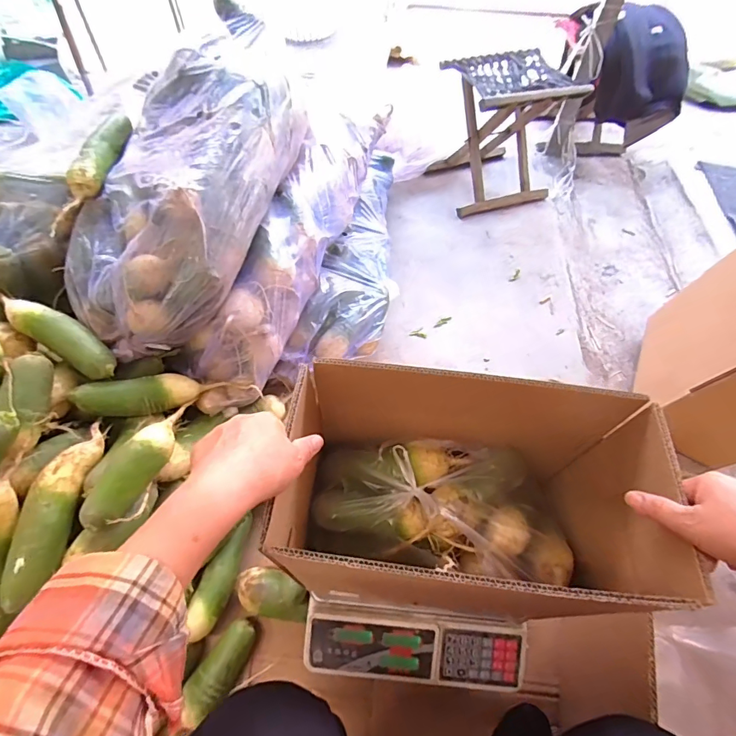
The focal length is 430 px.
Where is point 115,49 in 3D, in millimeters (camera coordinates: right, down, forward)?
(-1074, -1356, 1831)

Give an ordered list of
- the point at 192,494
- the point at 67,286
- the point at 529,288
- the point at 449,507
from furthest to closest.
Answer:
1. the point at 529,288
2. the point at 67,286
3. the point at 449,507
4. the point at 192,494

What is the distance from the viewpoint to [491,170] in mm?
1457

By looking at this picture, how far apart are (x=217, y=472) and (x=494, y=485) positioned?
1.092 ft

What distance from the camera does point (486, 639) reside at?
0.639m

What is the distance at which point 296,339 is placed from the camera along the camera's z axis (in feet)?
2.791

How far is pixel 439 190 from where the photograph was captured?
137.0cm

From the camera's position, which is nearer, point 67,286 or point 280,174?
point 67,286

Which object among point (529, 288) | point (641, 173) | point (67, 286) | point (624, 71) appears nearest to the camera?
point (67, 286)

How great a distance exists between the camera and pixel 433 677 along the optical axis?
63.7cm

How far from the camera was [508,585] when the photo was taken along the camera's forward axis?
331 millimetres

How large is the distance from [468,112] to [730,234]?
838mm

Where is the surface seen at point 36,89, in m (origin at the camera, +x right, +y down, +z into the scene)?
(-1.112, -0.934, 1.445)

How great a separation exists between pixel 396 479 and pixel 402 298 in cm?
64.3

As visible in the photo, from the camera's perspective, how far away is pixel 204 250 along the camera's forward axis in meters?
0.636

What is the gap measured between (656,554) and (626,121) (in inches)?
57.83

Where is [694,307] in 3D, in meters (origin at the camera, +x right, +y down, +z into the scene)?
(0.567, -0.106, 0.747)

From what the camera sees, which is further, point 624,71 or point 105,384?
point 624,71

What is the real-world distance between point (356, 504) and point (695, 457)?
2.434ft

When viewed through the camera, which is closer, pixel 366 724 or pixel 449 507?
pixel 449 507

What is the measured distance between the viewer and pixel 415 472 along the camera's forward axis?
518 mm

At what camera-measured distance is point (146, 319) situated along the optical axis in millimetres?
644

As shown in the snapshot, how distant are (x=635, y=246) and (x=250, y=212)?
114.6 cm
